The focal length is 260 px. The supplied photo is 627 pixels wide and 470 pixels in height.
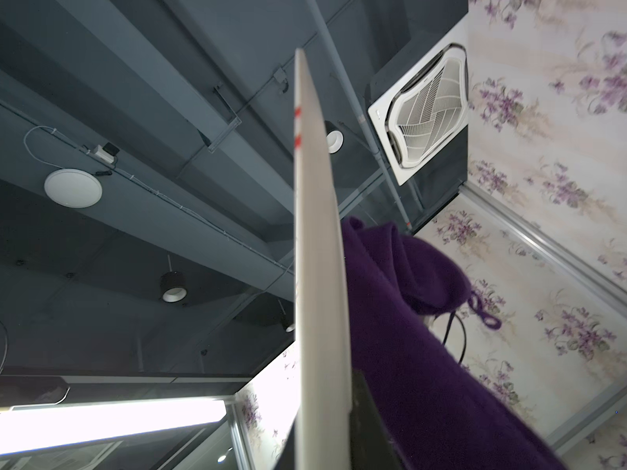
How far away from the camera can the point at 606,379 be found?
1.710ft

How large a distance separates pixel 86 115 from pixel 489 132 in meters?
2.419

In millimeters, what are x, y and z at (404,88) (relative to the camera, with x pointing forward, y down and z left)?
(1883, -1001, -673)

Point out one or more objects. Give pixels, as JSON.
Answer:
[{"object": "purple cloth", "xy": [421, 326]}]

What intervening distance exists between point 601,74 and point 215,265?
8.450 feet

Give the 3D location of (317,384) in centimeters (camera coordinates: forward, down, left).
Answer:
(6.3, 3.3, -0.1)

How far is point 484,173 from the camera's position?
69.6cm

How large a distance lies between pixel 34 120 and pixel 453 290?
2.051 m

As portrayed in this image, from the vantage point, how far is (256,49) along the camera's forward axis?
2095 millimetres

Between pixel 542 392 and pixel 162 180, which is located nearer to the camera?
pixel 542 392

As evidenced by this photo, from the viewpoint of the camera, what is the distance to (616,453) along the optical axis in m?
0.483

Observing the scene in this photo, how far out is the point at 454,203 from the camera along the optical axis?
2.694ft

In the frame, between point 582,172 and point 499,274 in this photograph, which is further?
point 499,274

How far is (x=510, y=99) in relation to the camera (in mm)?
482

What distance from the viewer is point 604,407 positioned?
0.492 m

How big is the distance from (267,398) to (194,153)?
2038mm

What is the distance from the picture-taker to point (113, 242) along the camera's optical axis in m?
2.478

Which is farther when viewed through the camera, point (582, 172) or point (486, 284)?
point (486, 284)
